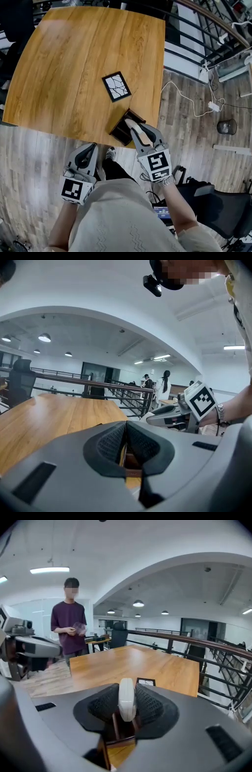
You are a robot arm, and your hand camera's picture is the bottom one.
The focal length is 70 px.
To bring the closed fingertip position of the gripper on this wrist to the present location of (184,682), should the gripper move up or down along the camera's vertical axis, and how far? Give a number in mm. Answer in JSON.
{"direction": "down", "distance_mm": 183}

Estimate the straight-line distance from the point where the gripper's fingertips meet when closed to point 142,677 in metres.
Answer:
0.419

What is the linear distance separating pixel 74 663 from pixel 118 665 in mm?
441

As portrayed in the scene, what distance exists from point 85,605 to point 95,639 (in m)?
2.491

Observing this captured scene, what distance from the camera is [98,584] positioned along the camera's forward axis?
2.538 meters

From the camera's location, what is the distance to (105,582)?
81.38 inches

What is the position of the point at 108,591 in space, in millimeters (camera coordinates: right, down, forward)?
(-542, -1694, 1978)

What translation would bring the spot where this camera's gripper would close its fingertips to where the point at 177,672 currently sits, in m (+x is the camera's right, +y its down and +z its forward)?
(0.410, 0.152, 0.393)

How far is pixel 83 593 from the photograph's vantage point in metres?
2.688

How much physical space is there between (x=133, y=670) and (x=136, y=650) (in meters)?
0.495

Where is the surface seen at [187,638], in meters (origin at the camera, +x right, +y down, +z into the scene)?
(0.774, -0.094, 0.783)

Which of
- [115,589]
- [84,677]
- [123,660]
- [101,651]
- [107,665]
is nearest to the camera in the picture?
[84,677]

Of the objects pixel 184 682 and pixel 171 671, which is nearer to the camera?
pixel 184 682

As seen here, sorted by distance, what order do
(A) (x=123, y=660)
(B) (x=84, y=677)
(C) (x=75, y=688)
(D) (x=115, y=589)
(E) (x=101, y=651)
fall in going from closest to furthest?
(C) (x=75, y=688) → (B) (x=84, y=677) → (A) (x=123, y=660) → (E) (x=101, y=651) → (D) (x=115, y=589)

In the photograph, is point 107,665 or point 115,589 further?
point 115,589

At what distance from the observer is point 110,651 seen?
3.239ft

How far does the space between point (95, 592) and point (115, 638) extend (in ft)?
9.336

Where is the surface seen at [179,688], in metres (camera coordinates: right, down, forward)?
(0.311, 0.248, 0.348)

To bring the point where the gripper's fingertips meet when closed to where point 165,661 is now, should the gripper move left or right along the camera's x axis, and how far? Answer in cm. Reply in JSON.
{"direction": "right", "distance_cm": 41.0}

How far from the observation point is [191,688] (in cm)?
31.7

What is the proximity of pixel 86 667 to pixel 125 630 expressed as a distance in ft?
3.344

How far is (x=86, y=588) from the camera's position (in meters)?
2.614

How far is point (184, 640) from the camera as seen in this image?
2.641 feet

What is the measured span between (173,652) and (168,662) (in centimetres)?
41.6

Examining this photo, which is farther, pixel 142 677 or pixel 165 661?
pixel 165 661

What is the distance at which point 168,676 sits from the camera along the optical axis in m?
0.460

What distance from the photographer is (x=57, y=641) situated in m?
2.494
